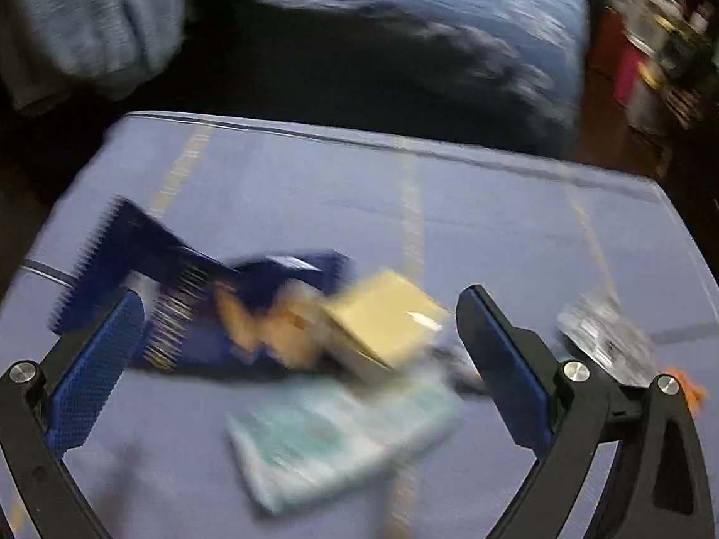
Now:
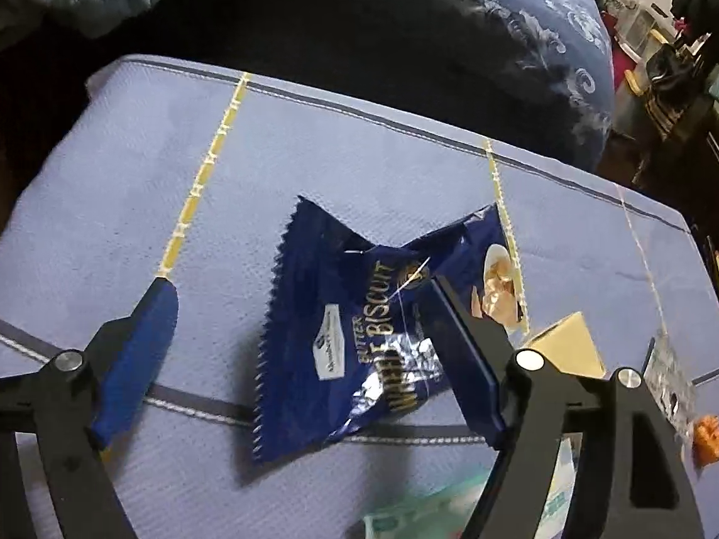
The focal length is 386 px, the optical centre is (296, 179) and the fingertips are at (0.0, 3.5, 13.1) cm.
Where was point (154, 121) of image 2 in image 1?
[140, 161]
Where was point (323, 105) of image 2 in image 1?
[266, 131]
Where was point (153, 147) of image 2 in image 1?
[136, 182]
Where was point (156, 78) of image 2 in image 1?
[147, 126]
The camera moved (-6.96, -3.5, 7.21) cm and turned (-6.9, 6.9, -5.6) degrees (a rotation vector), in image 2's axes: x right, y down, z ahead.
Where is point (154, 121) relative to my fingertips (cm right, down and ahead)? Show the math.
Match in image 1: (140, 161)
Lens distortion: too large to triangulate
Depth ≈ 17.8 cm
Right of the camera ≈ -7.0 cm
Down from the camera ≈ -2.9 cm
From the fingertips = (right, down, depth) − fingertips = (-7.0, -2.9, 17.8) − (0.0, 3.5, 13.1) = (-7.0, -6.4, 4.7) cm
Between the fingers? no
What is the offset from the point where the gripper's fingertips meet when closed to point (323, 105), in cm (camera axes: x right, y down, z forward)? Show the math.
Match in image 1: (266, 131)
Lens distortion: small
Corrected for the turn = (266, 131) rotated by (6.9, -6.9, 5.6) degrees = (225, 76)
Disparity in x = 225 − 323 = -98 px
Pixels from centre = 225 − 296 = -71 px
Depth = (focal length × move right − pixels from centre × move ahead) / disparity = (386 × (-6.96) − (-71) × 7.21) / (-98) = (-2686.56 − (-511.91)) / (-98) = -2174.65 / (-98) = 22.2 cm
Right of the camera = (x − centre x) × depth / focal length = (323 − 296) × 22.2 / 386 = 1.6 cm
Down from the camera = (y − centre y) × depth / focal length = (105 − 179) × 22.2 / 386 = -4.3 cm
From the fingertips = (right, down, depth) − fingertips = (1.6, -4.3, 22.2) − (0.0, 3.5, 13.1) = (1.6, -7.8, 9.1) cm
Between the fingers? no
